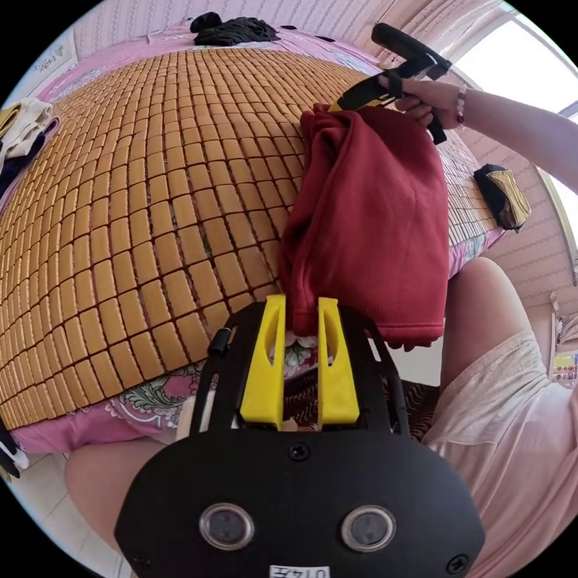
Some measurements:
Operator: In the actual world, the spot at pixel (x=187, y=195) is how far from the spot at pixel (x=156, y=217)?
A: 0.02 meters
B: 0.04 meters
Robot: B: 0.04 meters
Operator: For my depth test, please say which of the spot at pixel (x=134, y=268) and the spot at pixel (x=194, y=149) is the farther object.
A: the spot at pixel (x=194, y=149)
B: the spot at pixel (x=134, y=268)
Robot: A: the spot at pixel (x=194, y=149)
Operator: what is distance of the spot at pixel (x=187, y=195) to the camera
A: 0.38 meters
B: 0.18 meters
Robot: B: 0.18 meters
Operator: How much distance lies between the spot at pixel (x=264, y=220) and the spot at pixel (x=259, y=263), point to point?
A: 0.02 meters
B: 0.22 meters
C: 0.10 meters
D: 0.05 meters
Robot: D: 0.05 meters
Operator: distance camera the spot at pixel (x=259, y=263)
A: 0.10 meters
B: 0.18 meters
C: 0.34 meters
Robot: B: 0.18 meters
